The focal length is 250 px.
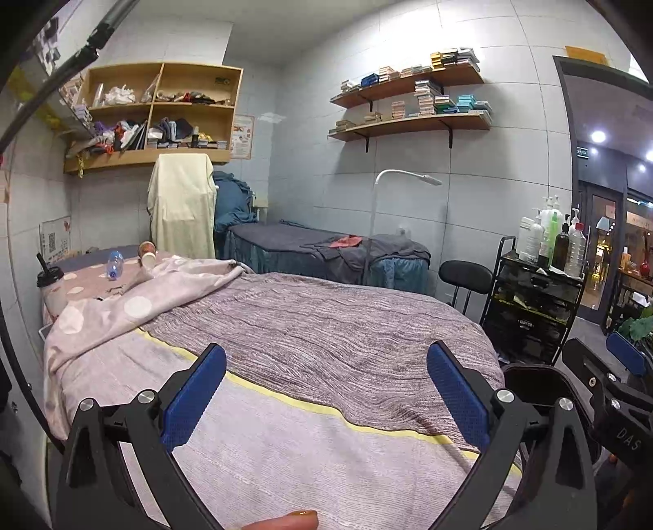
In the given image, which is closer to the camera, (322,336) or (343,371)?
(343,371)

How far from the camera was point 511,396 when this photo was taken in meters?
0.060

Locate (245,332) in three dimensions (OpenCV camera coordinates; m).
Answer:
(-0.149, 0.108, 0.432)

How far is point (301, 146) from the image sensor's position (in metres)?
2.363

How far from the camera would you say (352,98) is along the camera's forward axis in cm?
156.2

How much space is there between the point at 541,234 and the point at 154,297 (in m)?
1.206

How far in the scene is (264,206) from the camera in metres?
2.890

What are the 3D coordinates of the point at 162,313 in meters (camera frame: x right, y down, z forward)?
(-0.375, 0.090, 0.476)

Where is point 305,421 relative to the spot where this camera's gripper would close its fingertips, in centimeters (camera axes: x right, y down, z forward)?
(-2.3, 11.8, 9.6)

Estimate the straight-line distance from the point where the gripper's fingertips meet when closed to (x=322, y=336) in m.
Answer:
0.308

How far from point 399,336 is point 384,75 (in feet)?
5.308

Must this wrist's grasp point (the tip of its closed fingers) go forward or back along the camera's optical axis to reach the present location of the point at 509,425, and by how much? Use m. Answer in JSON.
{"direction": "back", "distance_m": 0.082}

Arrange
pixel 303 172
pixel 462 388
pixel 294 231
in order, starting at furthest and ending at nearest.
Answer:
1. pixel 303 172
2. pixel 294 231
3. pixel 462 388

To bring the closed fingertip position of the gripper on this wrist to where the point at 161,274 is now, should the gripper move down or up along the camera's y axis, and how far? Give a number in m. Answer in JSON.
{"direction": "up", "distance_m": 0.033}

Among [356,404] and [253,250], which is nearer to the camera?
[356,404]

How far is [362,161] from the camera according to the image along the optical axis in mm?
1766

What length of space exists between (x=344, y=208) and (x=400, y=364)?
172.9 cm

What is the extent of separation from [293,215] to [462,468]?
102.88 inches

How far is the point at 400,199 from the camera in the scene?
155.5 cm

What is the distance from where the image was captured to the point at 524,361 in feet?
2.120

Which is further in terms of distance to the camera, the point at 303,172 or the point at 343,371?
the point at 303,172

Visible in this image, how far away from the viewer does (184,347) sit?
336mm

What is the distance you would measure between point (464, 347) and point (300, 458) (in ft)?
1.040

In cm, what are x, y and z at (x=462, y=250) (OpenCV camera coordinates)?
(75.0, -13.0, 125.7)

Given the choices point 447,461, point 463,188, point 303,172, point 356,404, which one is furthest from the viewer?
point 303,172

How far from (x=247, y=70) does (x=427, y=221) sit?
3012mm

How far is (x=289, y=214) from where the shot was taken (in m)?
2.656
